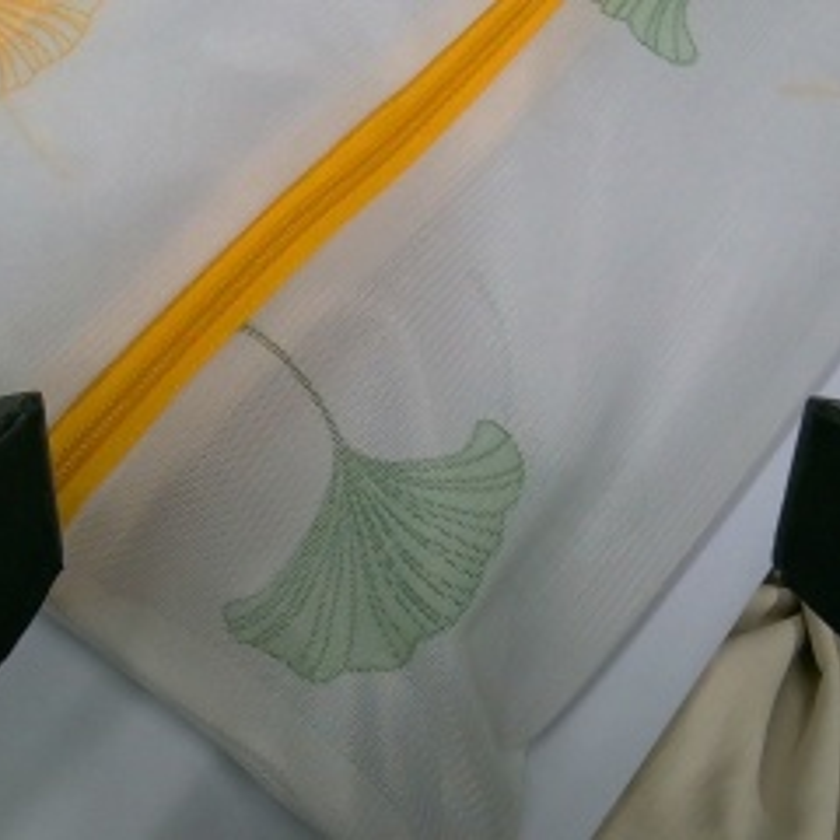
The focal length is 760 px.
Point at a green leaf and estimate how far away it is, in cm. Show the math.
Position in the image: (376, 540)
Opposite edges: (324, 506), (475, 593)
Span in the image = √((475 − 324)² + (593 − 506)²) = 174 px
Real span ≈ 3.1 cm
Distance from the camera = focal length × real span ÷ span in the image = 760 × 3.1 ÷ 174 = 13.5 cm
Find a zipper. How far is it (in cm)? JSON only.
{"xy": [302, 211], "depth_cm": 14.4}
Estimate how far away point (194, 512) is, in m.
0.133
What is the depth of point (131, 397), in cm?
13.5
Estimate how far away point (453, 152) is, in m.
0.150
